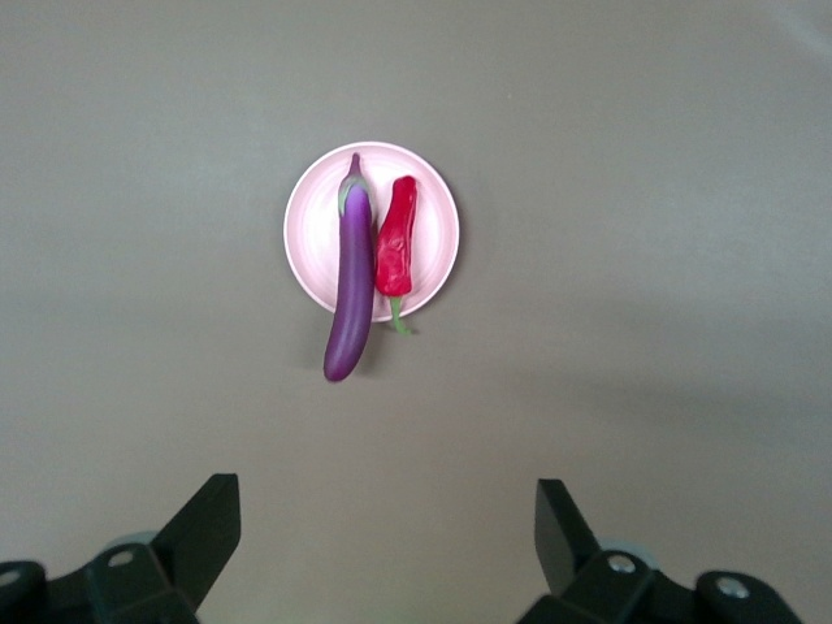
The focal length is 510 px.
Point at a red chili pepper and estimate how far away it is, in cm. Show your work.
Position in the image: (394, 285)
Edge pixels: (392, 313), (399, 178)
Span in pixels = sqrt((399 - 392)**2 + (313 - 178)**2) = 135 px
Actual span ~ 14.8 cm
Distance from the camera = focal length * actual span / span in pixels = 510 * 14.8 / 135 = 55.9 cm
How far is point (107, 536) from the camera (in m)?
0.68
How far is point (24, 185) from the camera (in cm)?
60.8
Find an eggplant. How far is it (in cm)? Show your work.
Position in the image: (356, 256)
Edge pixels: (344, 377), (362, 174)
Span in pixels = sqrt((362 - 344)**2 + (377 - 174)**2) = 204 px
Actual span ~ 22.2 cm
Distance from the camera = focal length * actual span / span in pixels = 510 * 22.2 / 204 = 55.5 cm
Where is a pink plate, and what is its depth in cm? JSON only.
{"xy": [310, 226], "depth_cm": 58.6}
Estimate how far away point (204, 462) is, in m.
0.65
